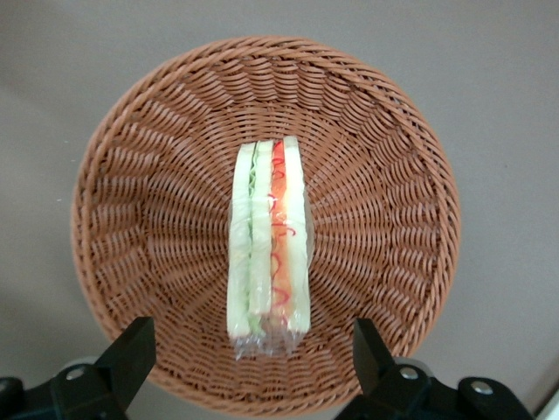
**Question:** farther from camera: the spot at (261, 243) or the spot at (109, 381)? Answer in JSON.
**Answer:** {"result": "spot at (261, 243)"}

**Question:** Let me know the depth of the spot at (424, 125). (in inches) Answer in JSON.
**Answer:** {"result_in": 9}

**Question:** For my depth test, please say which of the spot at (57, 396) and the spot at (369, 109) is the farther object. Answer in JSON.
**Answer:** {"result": "spot at (369, 109)"}

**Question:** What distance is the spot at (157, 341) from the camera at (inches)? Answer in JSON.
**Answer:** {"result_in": 11}

